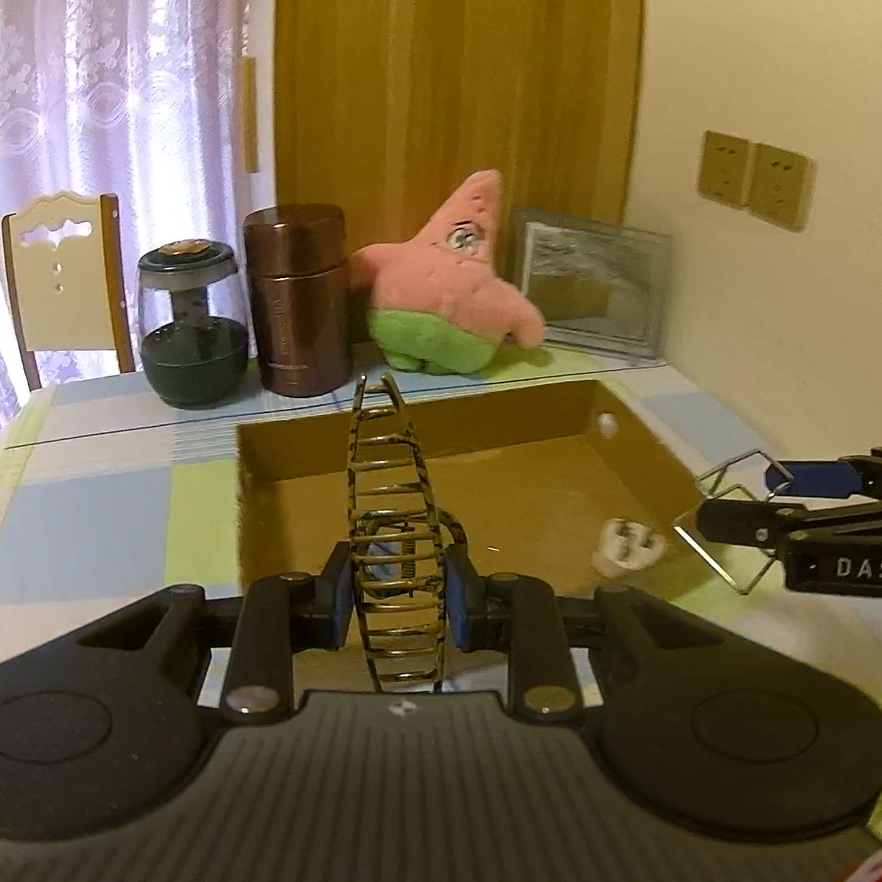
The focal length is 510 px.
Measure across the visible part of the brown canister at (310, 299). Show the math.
Real size ≈ 10.2 cm
Edges: (251, 305), (348, 296)
Apparent size = √((348 − 251)² + (305 − 296)²) = 97 px
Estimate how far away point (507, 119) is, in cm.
53.9
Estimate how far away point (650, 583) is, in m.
0.29
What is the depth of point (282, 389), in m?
0.54
